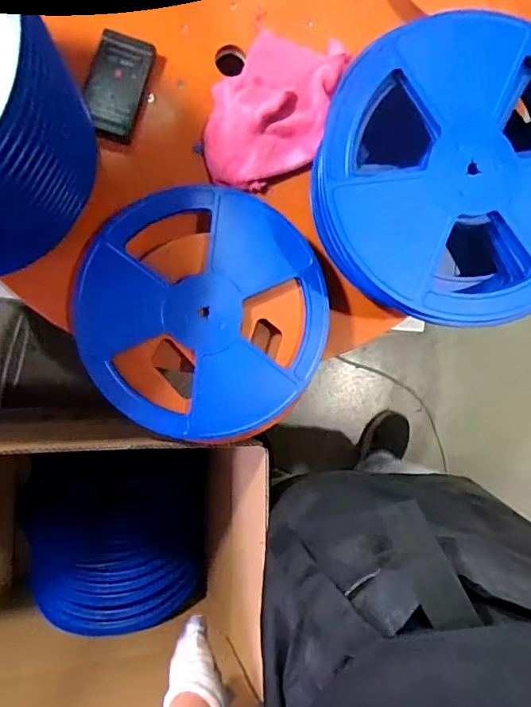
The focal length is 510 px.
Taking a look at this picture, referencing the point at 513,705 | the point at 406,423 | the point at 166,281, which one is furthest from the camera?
the point at 406,423

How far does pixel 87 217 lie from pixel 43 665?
1027 millimetres

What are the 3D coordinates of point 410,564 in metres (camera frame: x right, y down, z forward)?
(0.109, 0.159, 0.382)

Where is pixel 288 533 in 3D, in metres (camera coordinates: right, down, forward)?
(0.026, 0.201, 0.565)

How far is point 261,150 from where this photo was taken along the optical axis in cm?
68.6

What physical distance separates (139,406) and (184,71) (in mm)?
458

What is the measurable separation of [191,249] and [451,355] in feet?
2.65

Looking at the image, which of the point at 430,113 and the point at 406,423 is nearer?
the point at 430,113

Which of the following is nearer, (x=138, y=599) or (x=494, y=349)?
(x=138, y=599)

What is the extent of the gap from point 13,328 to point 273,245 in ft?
2.42

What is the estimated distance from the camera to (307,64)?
68.7 centimetres

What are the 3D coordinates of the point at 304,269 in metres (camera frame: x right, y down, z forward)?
(0.052, -0.111, 0.668)

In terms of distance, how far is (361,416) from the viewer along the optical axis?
4.003 feet

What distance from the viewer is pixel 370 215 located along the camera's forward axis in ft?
1.78

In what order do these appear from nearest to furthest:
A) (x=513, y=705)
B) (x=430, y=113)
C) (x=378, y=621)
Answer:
(x=513, y=705), (x=378, y=621), (x=430, y=113)

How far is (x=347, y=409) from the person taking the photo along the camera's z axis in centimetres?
122.2

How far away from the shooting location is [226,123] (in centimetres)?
67.6

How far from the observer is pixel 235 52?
70.7 cm

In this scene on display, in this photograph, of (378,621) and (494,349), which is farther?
(494,349)

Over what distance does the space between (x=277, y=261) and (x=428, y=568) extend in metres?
0.42

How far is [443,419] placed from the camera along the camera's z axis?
122.9 centimetres

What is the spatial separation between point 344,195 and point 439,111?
13.7 cm

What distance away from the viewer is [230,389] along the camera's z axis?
0.66 meters
